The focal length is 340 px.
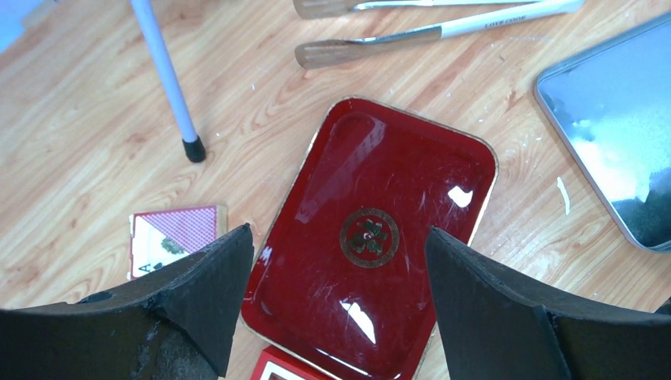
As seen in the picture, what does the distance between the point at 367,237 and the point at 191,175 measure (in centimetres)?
19.9

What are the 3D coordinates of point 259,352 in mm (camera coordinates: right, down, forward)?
(-76, 148, 315)

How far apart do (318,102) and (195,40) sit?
17.4cm

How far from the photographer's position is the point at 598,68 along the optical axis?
320 mm

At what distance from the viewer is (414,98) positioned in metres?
0.34

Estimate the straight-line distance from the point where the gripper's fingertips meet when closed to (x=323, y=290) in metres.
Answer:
0.18

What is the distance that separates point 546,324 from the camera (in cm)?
6.3

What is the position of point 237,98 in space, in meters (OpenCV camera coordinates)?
(-0.114, -0.104, 0.374)

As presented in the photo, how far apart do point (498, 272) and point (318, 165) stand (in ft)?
0.85

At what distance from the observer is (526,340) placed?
2.75 inches

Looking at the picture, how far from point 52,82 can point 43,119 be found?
4.9 centimetres

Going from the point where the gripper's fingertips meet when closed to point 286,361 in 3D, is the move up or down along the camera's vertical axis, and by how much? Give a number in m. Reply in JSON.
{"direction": "down", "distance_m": 0.120}

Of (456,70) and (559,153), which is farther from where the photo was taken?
(456,70)

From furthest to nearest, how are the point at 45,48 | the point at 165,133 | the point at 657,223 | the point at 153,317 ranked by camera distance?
the point at 45,48, the point at 165,133, the point at 657,223, the point at 153,317

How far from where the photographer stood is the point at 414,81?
348 millimetres

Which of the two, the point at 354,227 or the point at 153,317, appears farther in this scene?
the point at 354,227

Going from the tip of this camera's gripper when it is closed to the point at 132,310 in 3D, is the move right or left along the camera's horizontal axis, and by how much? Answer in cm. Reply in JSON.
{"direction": "left", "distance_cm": 3.7}

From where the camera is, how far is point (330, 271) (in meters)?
0.32

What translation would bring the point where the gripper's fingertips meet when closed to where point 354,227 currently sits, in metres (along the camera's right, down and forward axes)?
(0.014, 0.015, 0.174)

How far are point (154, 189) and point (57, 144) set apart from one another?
14.6 cm

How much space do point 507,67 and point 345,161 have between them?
0.18 meters

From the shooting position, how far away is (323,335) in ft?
1.01

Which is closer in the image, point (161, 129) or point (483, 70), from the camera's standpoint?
point (483, 70)

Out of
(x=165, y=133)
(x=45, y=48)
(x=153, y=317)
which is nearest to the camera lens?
(x=153, y=317)

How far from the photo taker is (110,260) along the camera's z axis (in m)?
0.36

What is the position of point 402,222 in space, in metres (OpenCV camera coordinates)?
(0.056, 0.027, 0.317)

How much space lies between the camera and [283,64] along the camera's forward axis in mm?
374
